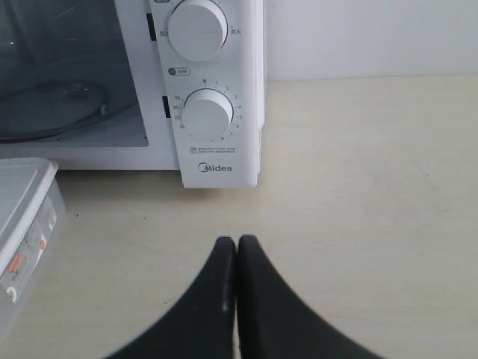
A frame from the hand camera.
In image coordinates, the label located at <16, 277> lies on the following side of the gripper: left.
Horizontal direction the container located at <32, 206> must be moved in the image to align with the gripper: right.
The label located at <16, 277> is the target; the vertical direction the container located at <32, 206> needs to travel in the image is down.
